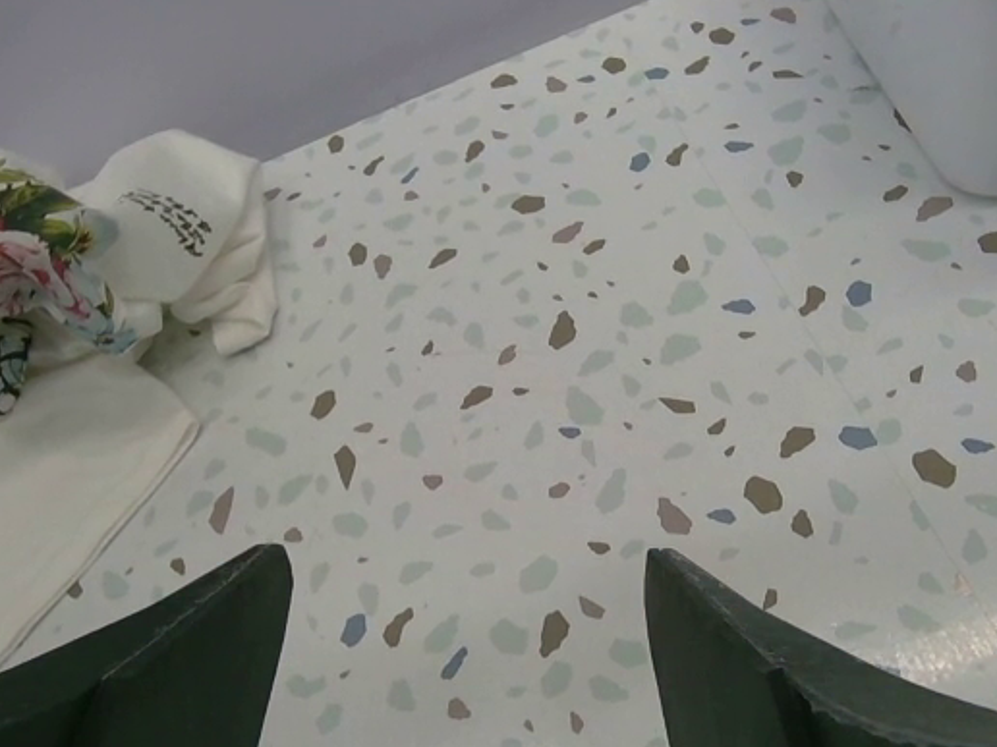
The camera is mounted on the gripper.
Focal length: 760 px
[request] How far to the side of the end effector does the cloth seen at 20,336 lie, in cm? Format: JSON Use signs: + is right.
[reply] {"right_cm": -27.7}
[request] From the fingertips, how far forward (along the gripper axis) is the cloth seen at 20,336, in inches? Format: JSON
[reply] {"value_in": 10.3}
